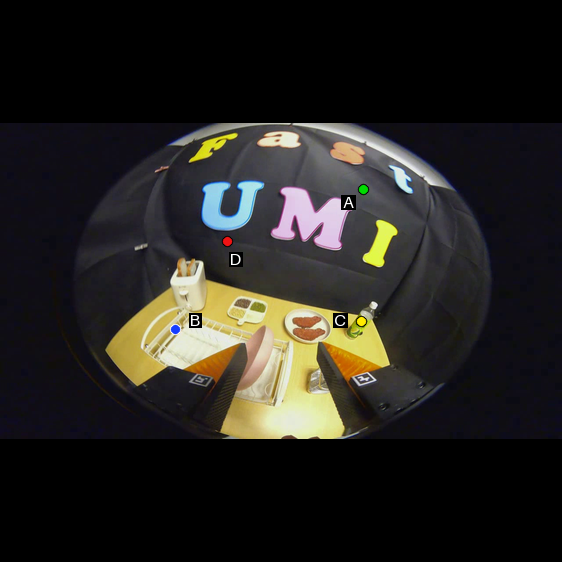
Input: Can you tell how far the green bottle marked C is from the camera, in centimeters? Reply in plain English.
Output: 48.8 cm, roughly.
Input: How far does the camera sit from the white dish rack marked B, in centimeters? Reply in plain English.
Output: Around 40.7 cm.
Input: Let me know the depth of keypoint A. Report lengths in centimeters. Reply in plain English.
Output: Keypoint A sits about 48.1 cm away.
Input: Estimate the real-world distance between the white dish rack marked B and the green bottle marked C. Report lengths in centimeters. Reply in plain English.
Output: Somewhere around 71.6 cm.
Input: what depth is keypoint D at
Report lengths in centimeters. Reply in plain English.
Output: The depth is 66.2 cm.
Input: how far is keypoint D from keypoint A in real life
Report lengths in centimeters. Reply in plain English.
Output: 78.2 cm or so.
